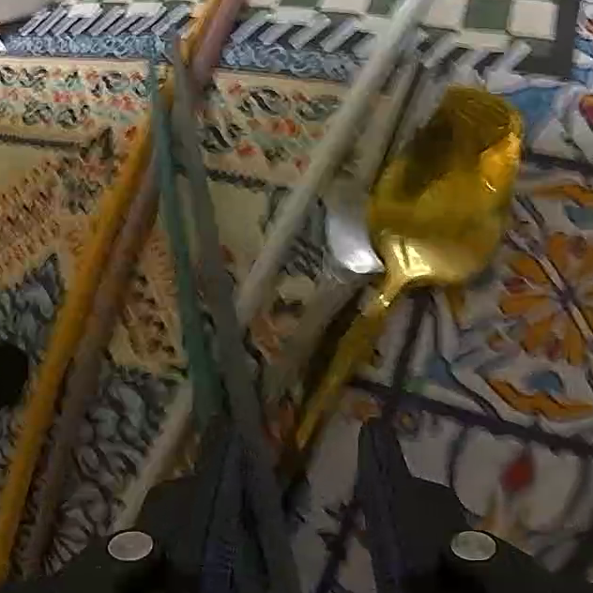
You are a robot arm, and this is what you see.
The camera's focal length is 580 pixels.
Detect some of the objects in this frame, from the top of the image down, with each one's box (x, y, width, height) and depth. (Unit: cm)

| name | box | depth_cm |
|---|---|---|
| silver spoon | [264, 58, 164, 341] | 14.3 |
| green chopstick | [147, 58, 75, 375] | 14.2 |
| gold spoon | [295, 86, 227, 367] | 12.6 |

